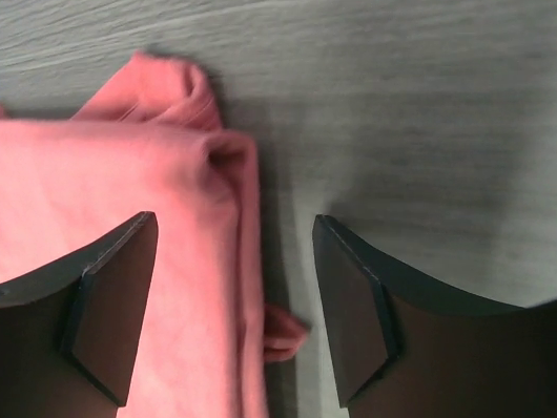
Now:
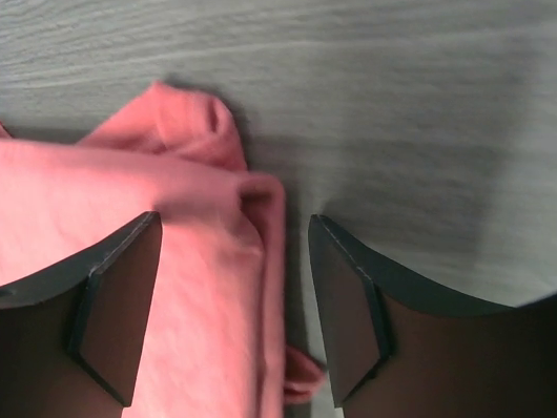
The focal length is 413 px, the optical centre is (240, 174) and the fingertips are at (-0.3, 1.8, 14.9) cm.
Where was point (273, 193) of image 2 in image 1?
[246, 151]
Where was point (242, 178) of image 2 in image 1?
[213, 135]
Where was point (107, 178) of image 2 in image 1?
[92, 147]
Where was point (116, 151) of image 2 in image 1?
[103, 123]
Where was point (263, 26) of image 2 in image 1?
out of view
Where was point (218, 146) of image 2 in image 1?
[194, 109]
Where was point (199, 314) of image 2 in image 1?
[181, 275]
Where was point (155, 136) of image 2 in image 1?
[137, 105]
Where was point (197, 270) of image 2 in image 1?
[177, 232]
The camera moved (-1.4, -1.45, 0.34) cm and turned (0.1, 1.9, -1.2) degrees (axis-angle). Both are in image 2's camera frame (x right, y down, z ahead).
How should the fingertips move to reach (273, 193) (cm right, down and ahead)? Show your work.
In image 1: (246, 151)
Lens distortion: small
With the camera's turn undone = (246, 151) rotated by (-0.1, -1.9, 1.2) degrees = (233, 152)
Shift in y = 152 − 193 = -41 px
Pixels from centre = 152 − 174 = -22 px
Depth = (focal length × move down − pixels from centre × move ahead) ÷ shift = (413 × (-1.45) − (-22) × 0.34) ÷ (-41) = (-598.85 − (-7.48)) ÷ (-41) = -591.37 ÷ (-41) = 14.4 cm
Right of the camera = (x − centre x) × depth ÷ focal length = (273 − 240) × 14.4 ÷ 413 = 1.2 cm
Down from the camera = (y − centre y) × depth ÷ focal length = (193 − 174) × 14.4 ÷ 413 = 0.7 cm
From the fingertips = (right, down, depth) − fingertips = (1.2, 0.7, 14.4) − (-0.3, 1.8, 14.9) = (1.5, -1.1, -0.5) cm
Between the fingers? maybe
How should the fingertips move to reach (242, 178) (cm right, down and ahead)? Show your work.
In image 1: (213, 135)
Lens distortion: small
With the camera's turn undone = (213, 135) rotated by (-0.1, -1.9, 1.2) degrees = (200, 135)
Shift in y = 135 − 178 = -43 px
Pixels from centre = 135 − 174 = -39 px
Depth = (focal length × move down − pixels from centre × move ahead) ÷ shift = (413 × (-1.45) − (-39) × 0.34) ÷ (-43) = (-598.85 − (-13.26)) ÷ (-43) = -585.59 ÷ (-43) = 13.6 cm
Right of the camera = (x − centre x) × depth ÷ focal length = (242 − 240) × 13.6 ÷ 413 = 0.1 cm
Down from the camera = (y − centre y) × depth ÷ focal length = (178 − 174) × 13.6 ÷ 413 = 0.1 cm
From the fingertips = (right, down, depth) − fingertips = (0.1, 0.1, 13.6) − (-0.3, 1.8, 14.9) = (0.4, -1.7, -1.3) cm
Between the fingers? no
